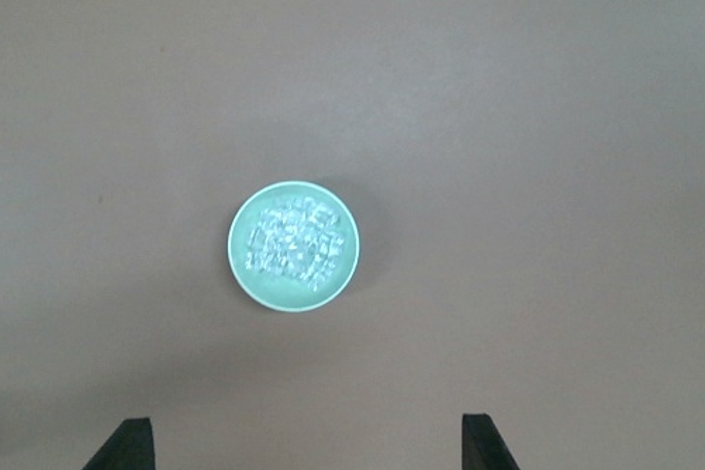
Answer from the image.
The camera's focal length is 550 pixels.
The breadth of the pale green bowl is about 135 mm.
